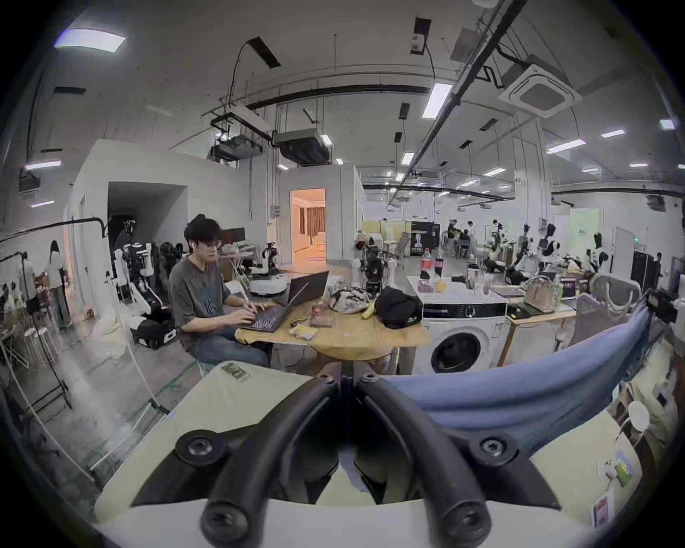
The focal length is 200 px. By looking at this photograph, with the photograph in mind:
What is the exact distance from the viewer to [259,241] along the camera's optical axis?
5.382 m

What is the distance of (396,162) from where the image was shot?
6.911m

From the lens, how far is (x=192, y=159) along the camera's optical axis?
10.752 feet

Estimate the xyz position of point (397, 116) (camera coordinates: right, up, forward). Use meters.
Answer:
(1.764, 5.049, 5.074)

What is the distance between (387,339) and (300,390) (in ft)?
3.011

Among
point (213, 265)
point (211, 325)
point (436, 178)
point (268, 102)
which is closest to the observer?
point (211, 325)

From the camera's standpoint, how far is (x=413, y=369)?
1.153 metres

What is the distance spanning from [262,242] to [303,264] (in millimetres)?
1346

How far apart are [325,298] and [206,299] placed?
2.529ft

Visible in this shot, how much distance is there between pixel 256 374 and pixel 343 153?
7.853 m

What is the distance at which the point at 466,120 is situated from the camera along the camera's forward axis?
14.756ft

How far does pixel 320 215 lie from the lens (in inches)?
241.26

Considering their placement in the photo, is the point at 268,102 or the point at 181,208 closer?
the point at 268,102

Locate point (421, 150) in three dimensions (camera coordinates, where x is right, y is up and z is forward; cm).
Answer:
(239.9, 381.9, 518.0)

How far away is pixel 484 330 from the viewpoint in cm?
102.7

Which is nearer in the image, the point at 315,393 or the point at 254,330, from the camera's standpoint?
the point at 315,393

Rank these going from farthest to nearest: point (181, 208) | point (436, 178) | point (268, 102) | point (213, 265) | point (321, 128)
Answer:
point (436, 178) → point (321, 128) → point (181, 208) → point (268, 102) → point (213, 265)

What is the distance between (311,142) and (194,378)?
4982 mm

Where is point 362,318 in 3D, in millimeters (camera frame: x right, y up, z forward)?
(111, -246, 1119)

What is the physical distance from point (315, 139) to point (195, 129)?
3396 millimetres

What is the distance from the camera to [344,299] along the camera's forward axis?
1187 millimetres

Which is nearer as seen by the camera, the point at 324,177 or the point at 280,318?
the point at 280,318

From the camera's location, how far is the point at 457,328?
1047 mm
